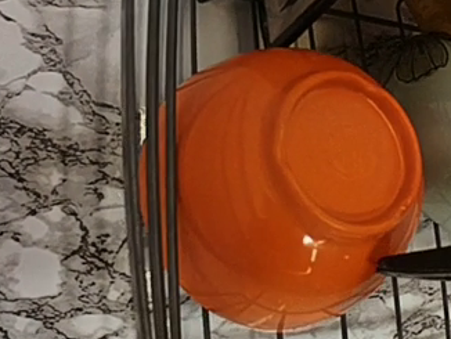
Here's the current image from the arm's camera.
| width (the orange bowl) (mm) | 84 |
| sensor-to-dish rack distance (mm) | 219 |
